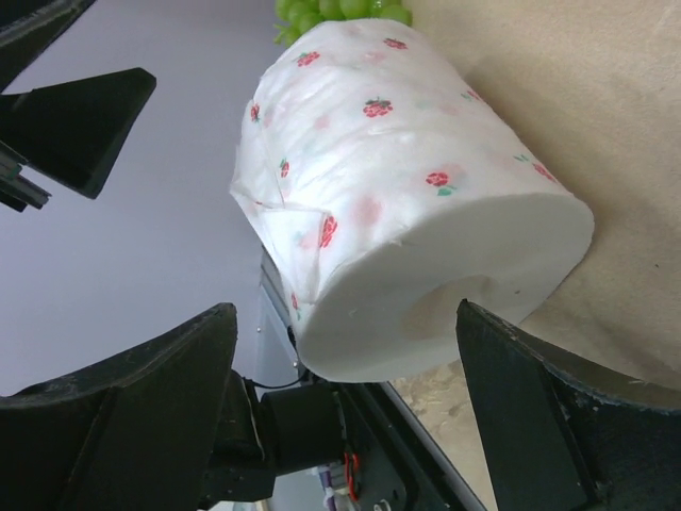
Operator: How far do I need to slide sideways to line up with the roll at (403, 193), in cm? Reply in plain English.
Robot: The lateral move that lines the hand up with the roll at (403, 193) is 1.6 centimetres to the right.
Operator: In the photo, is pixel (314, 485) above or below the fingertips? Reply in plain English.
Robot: Pixel (314, 485) appears below the fingertips in the photo.
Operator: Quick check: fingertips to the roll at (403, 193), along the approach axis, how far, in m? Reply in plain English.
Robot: Looking down the gripper's axis, the fingertips are behind the roll at (403, 193) by 0.005 metres.
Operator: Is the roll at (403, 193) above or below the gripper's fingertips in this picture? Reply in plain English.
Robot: The roll at (403, 193) appears above the gripper's fingertips in the picture.
